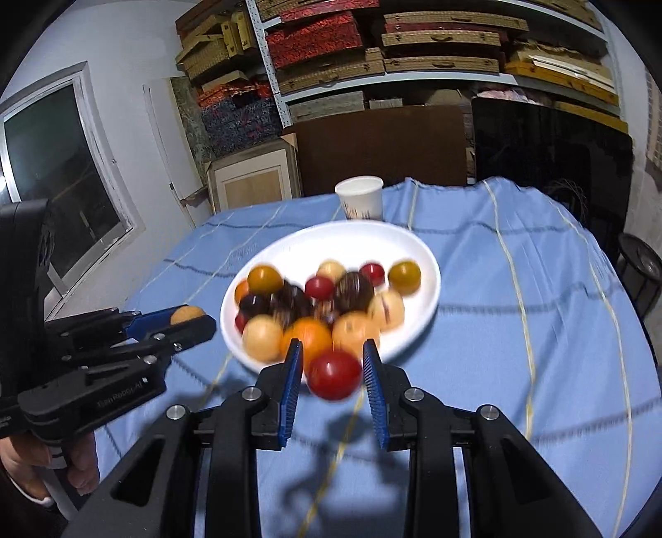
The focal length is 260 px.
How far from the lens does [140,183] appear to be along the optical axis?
1.017 metres

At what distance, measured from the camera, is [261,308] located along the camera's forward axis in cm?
24.1

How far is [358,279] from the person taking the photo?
0.770 ft

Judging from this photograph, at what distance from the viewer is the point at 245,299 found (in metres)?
0.243

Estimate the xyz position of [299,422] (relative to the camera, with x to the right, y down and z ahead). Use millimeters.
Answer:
(-29, 123, 198)

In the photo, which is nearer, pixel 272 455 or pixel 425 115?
pixel 272 455

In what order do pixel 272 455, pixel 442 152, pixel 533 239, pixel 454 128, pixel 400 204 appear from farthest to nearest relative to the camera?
pixel 442 152 → pixel 454 128 → pixel 400 204 → pixel 533 239 → pixel 272 455

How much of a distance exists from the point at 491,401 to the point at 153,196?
5.229 feet

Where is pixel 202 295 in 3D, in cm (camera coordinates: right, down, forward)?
(-21.1, 2.2, 37.6)

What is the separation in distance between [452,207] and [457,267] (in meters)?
0.168

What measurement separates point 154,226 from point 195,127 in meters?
0.689

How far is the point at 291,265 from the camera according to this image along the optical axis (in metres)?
0.368

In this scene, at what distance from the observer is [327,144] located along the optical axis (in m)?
1.121

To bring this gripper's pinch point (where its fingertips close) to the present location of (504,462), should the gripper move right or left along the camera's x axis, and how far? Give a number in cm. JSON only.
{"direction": "right", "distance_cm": 4.6}

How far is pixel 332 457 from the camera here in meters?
0.168

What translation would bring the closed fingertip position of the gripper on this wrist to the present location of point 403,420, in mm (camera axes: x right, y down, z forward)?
(21, 7, -61)

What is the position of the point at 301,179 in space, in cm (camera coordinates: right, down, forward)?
(-16.2, -53.8, 125.4)

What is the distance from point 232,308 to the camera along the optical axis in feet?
0.966

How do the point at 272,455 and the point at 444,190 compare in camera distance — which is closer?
the point at 272,455

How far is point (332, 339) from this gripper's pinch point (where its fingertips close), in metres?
0.093

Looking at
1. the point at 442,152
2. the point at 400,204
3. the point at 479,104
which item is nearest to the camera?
the point at 400,204

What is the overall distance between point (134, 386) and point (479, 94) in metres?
1.363

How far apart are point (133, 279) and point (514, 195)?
5.236ft

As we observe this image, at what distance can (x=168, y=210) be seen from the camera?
4.002 feet

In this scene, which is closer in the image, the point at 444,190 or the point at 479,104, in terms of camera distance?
the point at 444,190

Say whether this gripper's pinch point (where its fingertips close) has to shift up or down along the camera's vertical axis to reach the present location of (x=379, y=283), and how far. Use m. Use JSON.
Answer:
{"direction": "up", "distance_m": 0.035}

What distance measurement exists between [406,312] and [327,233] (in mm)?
181
